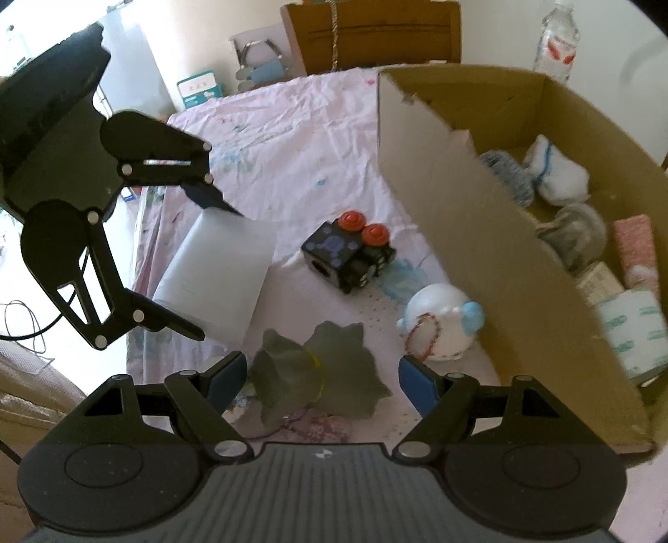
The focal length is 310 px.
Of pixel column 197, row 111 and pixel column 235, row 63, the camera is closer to pixel column 197, row 111.
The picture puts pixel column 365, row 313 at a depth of 21.1 centimeters.
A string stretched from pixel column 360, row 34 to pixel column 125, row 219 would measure 156.9 centimeters.
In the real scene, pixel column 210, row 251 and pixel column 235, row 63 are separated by 168.3 centimeters, point to point.
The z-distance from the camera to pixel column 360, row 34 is 46.4 centimeters.
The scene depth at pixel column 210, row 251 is 19.2 centimeters.
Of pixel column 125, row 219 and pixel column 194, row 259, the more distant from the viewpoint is pixel column 125, row 219.
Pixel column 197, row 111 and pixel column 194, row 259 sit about 37.3 centimeters from each other.
